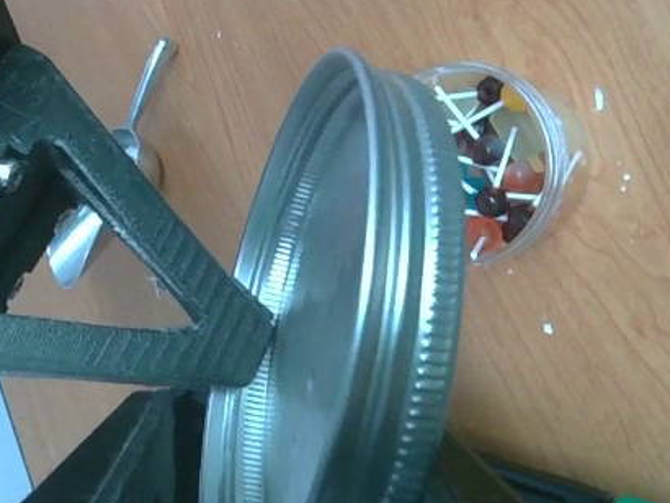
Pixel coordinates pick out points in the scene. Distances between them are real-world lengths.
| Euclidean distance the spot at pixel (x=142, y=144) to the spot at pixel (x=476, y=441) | 28 centimeters |
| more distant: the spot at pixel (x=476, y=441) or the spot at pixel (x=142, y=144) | the spot at pixel (x=142, y=144) |
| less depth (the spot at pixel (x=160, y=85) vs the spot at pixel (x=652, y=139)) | the spot at pixel (x=652, y=139) |
